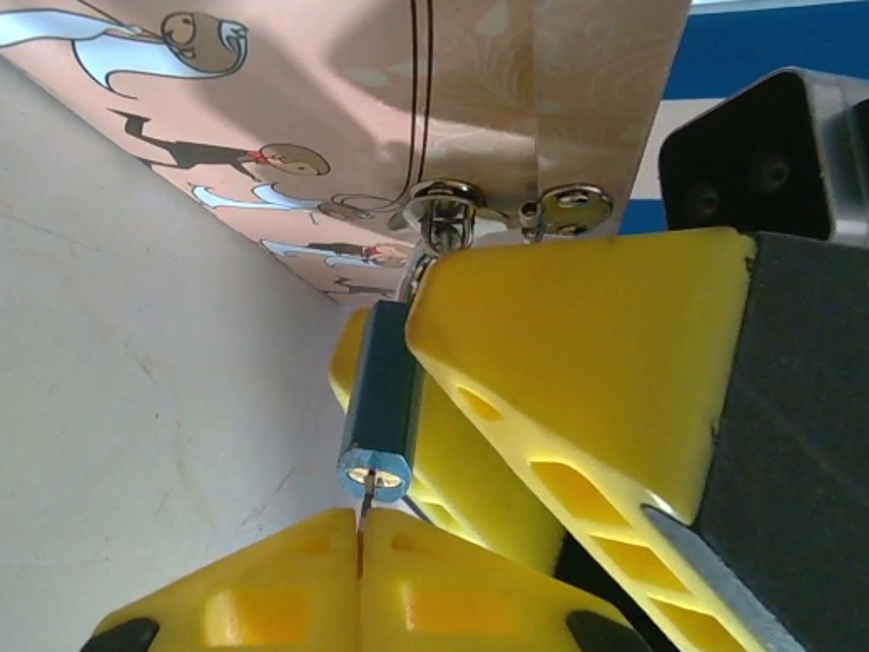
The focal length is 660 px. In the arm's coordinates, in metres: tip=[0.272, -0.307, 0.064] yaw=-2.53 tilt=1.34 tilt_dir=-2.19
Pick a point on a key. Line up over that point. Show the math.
Key: pixel (361, 524)
Going straight down, the gripper lands at: (361, 544)
Gap right in the image ≈ -0.008 m
Gap up in the image ≈ 0.008 m
Image right, in the arm's axes = (cos(yaw), sin(yaw)) = (cos(-2.53), sin(-2.53)) = (-0.819, -0.574)
Image up, in the arm's axes = (-sin(yaw), cos(yaw)) = (0.574, -0.819)
Move = gap right × image right + gap up × image up = -0.008 × (-0.819, -0.574) + 0.008 × (0.574, -0.819) = (0.011, -0.002) m
New position = tip + move = (0.272, -0.307) + (0.011, -0.002) = (0.283, -0.309) m
Distance to move = √(0.011² + (-0.002)²) = 0.011 m
Lined up before the move (within 0.02 m)? 0.011 < 0.02, so yes
